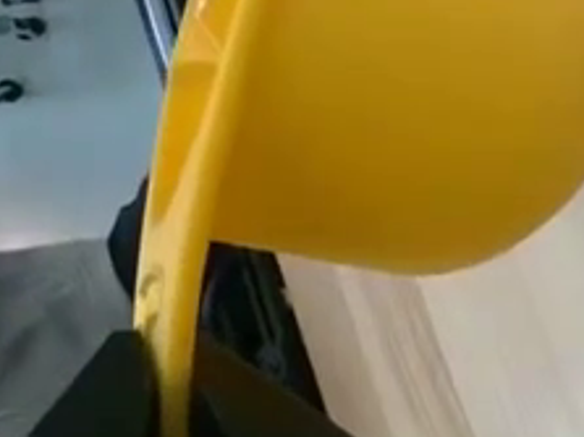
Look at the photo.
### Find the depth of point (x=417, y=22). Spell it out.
nine centimetres

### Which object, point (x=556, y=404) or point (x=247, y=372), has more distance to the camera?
point (x=556, y=404)

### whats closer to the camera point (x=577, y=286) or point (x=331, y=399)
point (x=577, y=286)

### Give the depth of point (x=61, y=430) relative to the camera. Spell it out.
seven centimetres

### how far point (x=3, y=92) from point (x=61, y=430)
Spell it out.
three hundred thirty-seven centimetres

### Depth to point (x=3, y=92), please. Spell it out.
three hundred twenty-one centimetres

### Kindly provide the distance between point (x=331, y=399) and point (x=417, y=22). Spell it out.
thirty-one centimetres

